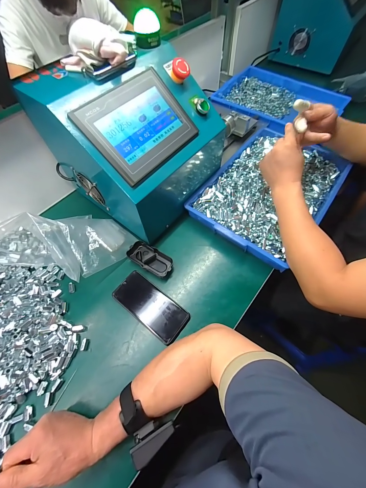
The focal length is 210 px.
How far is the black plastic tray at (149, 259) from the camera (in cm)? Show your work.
Edge pixels: (131, 246), (170, 271)
True size ~ 11.1 cm
Size in the image = sqrt((170 - 131)**2 + (271 - 246)**2) = 46 px
Distance from the camera = focal length * true size / size in the image = 210 * 11.1 / 46 = 50.7 cm
